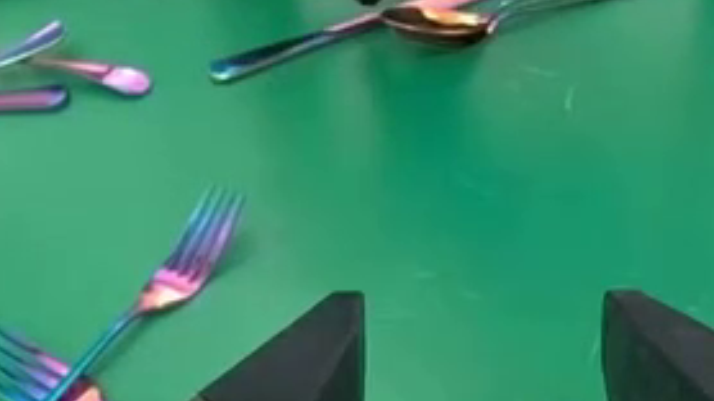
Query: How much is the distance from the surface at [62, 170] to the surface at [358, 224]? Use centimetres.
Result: 16.9 cm.
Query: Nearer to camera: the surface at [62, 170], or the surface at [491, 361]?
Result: The surface at [491, 361].
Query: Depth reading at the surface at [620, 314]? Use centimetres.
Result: 9.9 cm.
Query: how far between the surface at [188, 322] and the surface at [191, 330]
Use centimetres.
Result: 0.5 cm.
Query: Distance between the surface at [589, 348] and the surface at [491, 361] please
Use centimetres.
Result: 4.1 cm.
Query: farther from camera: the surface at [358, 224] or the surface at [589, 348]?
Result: The surface at [358, 224].
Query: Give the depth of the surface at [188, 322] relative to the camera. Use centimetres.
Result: 37.7 cm.
